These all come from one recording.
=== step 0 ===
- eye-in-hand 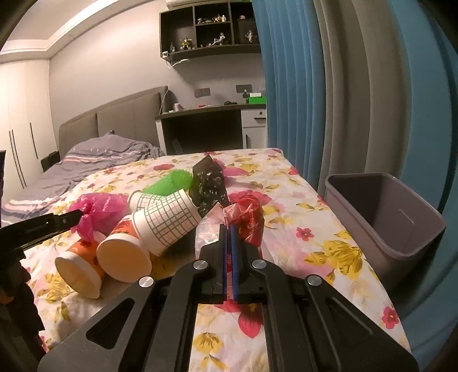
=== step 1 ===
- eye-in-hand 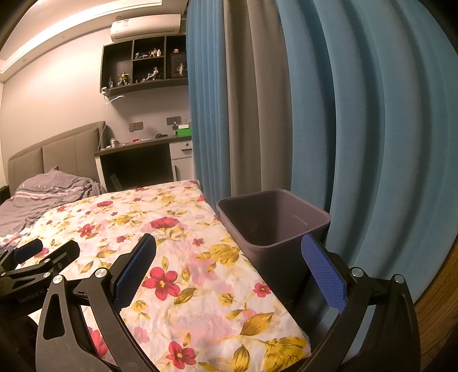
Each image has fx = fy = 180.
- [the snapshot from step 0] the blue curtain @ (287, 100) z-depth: 853 mm
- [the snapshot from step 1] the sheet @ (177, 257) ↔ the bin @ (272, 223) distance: 352 mm
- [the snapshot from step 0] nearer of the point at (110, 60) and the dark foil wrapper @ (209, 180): The dark foil wrapper @ (209, 180)
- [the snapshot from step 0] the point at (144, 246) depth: 180 mm
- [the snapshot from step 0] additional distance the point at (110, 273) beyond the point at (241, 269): 88 mm
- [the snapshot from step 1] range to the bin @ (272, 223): 579 mm
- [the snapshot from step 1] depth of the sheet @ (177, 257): 336 mm
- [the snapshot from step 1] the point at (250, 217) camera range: 538 mm
